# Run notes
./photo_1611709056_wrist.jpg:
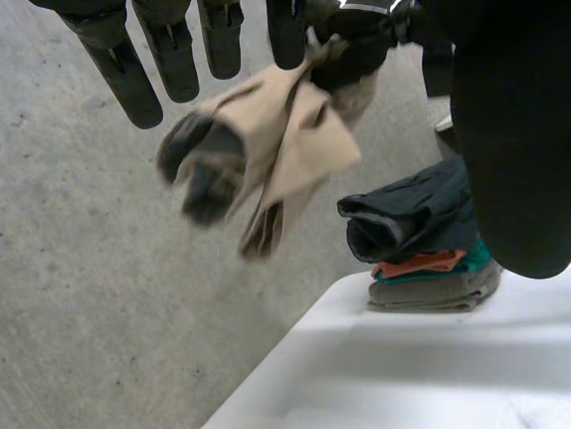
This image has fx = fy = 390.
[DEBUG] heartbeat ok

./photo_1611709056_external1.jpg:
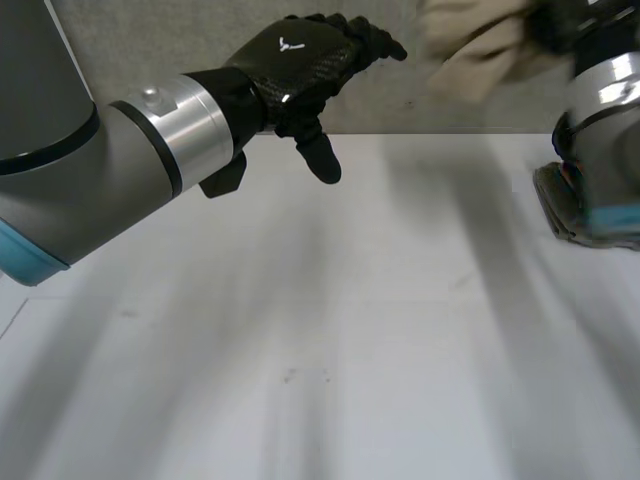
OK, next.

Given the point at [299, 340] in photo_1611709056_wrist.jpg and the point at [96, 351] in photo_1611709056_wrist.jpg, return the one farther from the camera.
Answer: The point at [299, 340] in photo_1611709056_wrist.jpg.
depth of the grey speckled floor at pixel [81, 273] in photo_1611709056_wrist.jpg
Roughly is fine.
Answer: 60 centimetres.
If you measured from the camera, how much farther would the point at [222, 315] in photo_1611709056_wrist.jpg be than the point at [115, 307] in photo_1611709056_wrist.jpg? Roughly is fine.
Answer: 13 centimetres.
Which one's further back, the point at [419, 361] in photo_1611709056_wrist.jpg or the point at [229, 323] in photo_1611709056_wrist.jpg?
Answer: The point at [229, 323] in photo_1611709056_wrist.jpg.
